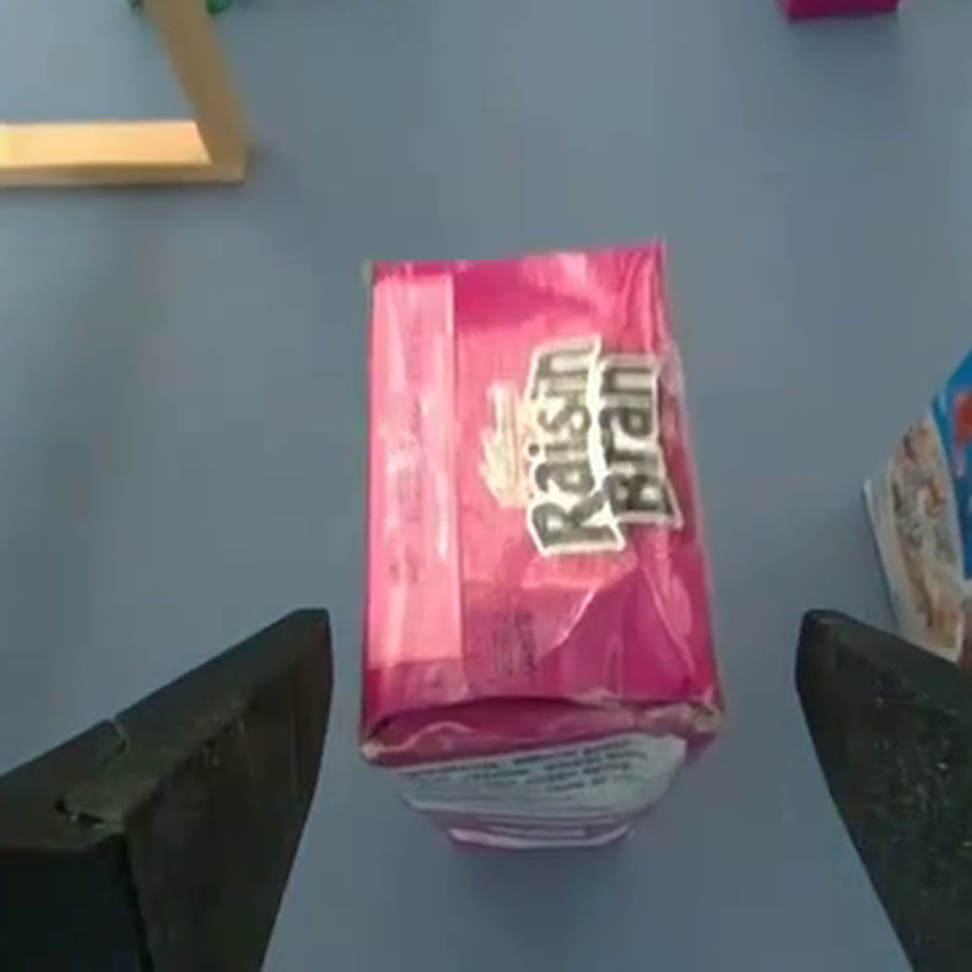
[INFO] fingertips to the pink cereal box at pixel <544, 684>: 1.6 centimetres
